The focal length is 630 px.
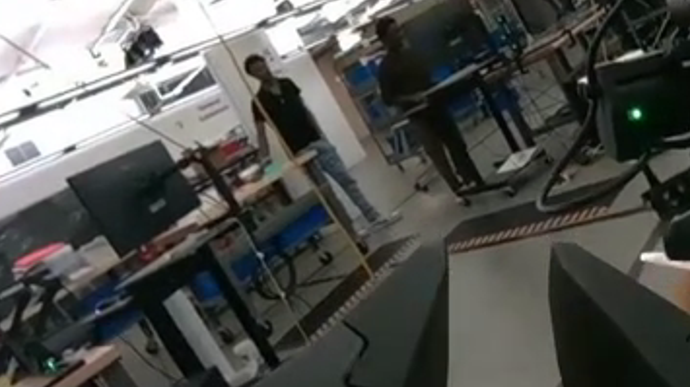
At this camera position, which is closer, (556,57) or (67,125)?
(556,57)

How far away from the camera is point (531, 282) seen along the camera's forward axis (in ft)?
10.00

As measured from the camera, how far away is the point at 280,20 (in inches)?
223.53

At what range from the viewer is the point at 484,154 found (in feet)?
16.90

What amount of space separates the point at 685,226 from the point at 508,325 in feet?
8.25

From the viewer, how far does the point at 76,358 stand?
2767 millimetres

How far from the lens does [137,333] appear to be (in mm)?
3498

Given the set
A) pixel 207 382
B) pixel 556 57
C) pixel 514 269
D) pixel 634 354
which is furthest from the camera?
pixel 556 57

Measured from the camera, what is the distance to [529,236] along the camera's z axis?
362.3 cm

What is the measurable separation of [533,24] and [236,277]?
3.33 m

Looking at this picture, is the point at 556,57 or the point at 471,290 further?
the point at 556,57

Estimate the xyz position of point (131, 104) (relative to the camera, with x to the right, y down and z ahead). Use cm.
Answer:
(-178.9, -77.1, 566.0)

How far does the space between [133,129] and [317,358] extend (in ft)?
19.29

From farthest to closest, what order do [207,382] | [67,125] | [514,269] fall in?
1. [67,125]
2. [514,269]
3. [207,382]

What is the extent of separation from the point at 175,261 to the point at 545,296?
1.85 m

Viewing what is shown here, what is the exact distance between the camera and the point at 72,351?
299.5 centimetres

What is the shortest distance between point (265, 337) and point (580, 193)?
2031 millimetres

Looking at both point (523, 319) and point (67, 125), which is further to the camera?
point (67, 125)

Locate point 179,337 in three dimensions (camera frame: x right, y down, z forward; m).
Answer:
(-0.825, 0.732, 3.436)

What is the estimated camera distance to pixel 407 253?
177.49 inches

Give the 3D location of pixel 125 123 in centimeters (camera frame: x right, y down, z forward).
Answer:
(-182.4, -60.1, 563.5)

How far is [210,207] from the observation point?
3.68 meters

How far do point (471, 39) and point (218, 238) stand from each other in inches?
96.32
